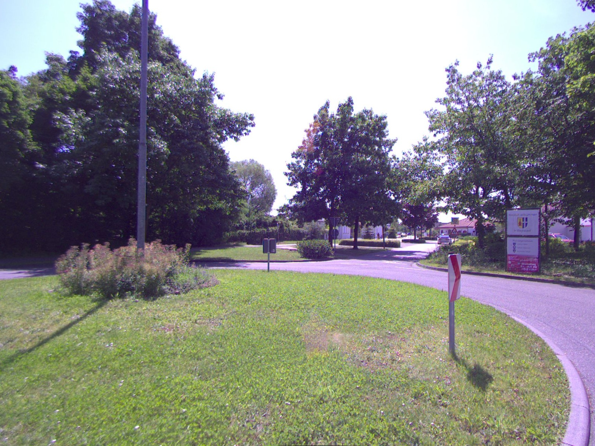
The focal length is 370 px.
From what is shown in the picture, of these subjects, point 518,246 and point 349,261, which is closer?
point 518,246

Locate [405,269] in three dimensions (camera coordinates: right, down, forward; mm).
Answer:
(4415, 1820, 14741)

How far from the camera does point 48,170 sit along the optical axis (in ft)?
59.0

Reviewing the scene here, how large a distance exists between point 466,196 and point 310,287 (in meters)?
19.6

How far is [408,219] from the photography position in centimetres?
6108

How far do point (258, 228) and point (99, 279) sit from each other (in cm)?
3914

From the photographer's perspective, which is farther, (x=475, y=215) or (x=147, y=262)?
(x=475, y=215)

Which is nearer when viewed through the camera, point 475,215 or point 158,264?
point 158,264

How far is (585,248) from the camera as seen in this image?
73.1 ft

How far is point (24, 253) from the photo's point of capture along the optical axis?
804 inches

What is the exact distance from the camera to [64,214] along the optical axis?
81.1 feet

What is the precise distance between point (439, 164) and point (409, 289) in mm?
23063

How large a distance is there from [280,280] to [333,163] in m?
26.3

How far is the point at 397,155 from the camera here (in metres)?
26.1

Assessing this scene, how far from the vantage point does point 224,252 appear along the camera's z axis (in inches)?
946

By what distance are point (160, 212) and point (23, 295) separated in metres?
24.3

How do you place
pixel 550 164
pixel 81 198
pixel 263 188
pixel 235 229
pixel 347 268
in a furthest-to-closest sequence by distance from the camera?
pixel 263 188 > pixel 235 229 > pixel 81 198 > pixel 550 164 > pixel 347 268

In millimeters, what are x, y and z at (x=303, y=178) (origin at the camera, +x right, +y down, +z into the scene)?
(579, -3823, 33163)

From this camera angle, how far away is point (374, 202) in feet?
105

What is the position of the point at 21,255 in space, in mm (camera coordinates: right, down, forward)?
(-13667, 1574, 19107)

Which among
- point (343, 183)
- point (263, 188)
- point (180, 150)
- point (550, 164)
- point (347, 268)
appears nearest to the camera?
point (347, 268)

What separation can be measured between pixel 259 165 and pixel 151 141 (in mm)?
36689

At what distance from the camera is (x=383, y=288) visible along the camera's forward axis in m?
8.42
